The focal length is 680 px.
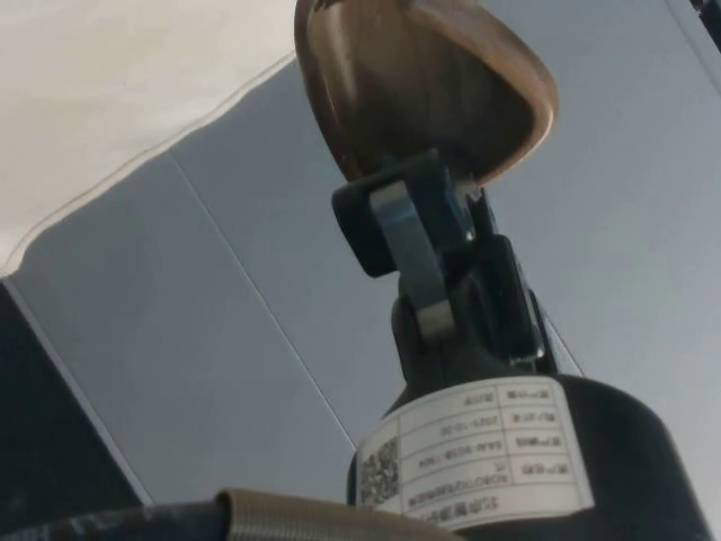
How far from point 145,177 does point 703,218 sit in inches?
37.96

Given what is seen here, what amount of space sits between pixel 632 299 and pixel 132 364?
0.94 m

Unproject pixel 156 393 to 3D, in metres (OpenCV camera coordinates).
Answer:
(-0.408, 0.220, 1.361)

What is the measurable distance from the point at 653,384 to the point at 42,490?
1221mm

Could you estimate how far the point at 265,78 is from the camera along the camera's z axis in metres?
0.53

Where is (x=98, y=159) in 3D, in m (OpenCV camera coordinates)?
(-0.187, -0.088, 0.491)

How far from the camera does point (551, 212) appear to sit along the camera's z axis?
46.36 inches

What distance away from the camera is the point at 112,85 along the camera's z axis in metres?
0.40

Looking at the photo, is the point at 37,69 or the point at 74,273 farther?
the point at 74,273

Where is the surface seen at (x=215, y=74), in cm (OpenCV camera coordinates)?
(-10.0, -14.2, 46.9)

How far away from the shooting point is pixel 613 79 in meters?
1.10

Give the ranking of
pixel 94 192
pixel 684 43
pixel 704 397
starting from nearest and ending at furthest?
pixel 94 192 → pixel 684 43 → pixel 704 397

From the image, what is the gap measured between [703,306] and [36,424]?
1288 mm

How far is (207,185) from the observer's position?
124.5 centimetres

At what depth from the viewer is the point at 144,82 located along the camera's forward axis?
41.7 cm

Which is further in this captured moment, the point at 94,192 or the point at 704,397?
the point at 704,397

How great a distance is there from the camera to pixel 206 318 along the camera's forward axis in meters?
1.31

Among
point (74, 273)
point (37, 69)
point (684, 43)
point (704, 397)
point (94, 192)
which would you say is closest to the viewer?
point (37, 69)

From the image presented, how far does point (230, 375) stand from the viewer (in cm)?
133.8

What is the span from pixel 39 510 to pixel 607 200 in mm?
1275

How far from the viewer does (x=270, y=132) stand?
1.20 meters

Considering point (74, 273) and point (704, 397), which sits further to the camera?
point (74, 273)

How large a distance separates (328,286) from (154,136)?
773mm
